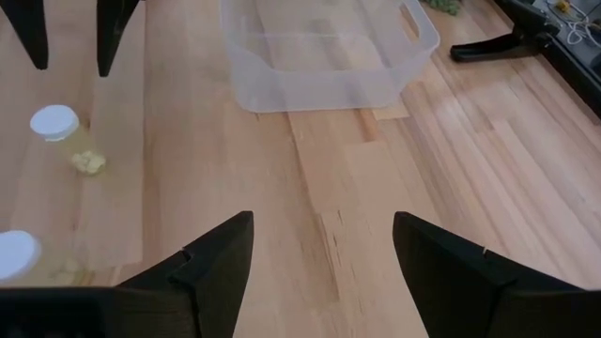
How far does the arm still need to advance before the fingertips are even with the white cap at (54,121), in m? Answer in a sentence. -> Ignoring sideways offset, the white cap at (54,121) is ahead of the fingertips along the gripper's pointing direction by 0.111 m.
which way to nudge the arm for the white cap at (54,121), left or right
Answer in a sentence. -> To center on the white cap at (54,121), the arm must translate left.
